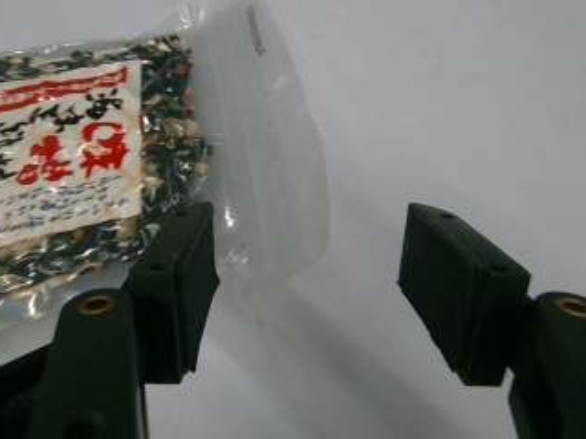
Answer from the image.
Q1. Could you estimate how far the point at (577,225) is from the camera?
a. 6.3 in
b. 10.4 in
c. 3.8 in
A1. a.

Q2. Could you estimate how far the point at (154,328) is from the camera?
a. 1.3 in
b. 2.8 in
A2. b.

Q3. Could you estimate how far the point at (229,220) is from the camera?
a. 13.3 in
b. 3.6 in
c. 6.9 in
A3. c.

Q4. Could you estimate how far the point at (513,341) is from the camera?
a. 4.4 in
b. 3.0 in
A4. b.

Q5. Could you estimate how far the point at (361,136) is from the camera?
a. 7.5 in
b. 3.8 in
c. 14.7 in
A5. a.

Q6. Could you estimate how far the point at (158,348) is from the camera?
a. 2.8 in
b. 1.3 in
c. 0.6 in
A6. a.

